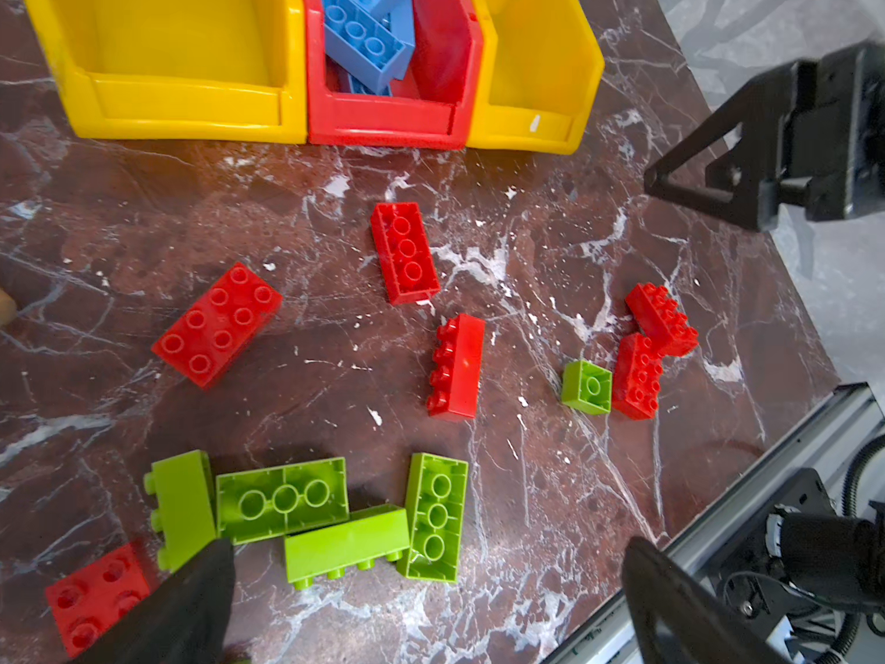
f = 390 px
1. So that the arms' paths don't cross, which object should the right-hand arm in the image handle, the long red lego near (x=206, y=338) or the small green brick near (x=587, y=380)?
the small green brick
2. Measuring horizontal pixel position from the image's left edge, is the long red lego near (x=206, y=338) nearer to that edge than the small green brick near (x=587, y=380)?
yes
